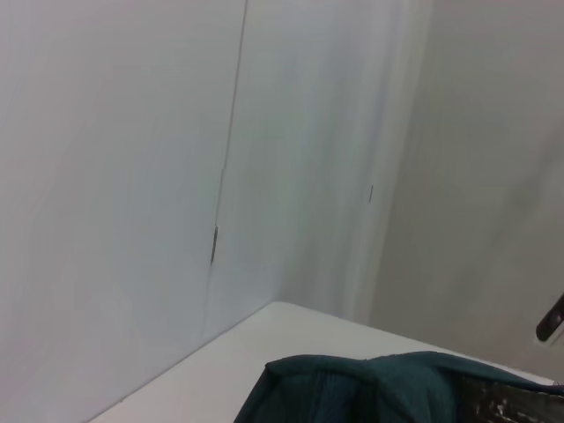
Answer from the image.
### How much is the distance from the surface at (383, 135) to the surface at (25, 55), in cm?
around 99.1 cm

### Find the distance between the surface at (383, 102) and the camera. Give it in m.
around 1.144 m

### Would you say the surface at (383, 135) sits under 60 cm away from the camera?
no

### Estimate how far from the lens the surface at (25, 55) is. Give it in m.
around 0.312 m

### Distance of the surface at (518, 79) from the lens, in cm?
around 140.4 cm

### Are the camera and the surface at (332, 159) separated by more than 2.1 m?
no

